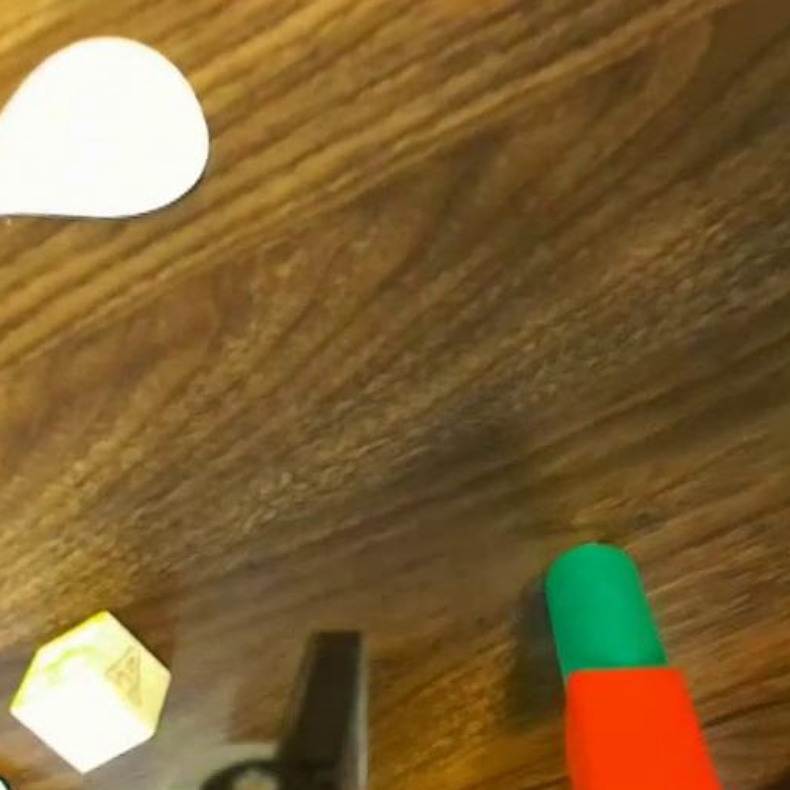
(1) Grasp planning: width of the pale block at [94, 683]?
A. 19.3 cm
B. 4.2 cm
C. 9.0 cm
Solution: B. 4.2 cm
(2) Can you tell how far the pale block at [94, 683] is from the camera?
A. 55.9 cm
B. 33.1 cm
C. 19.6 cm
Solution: B. 33.1 cm
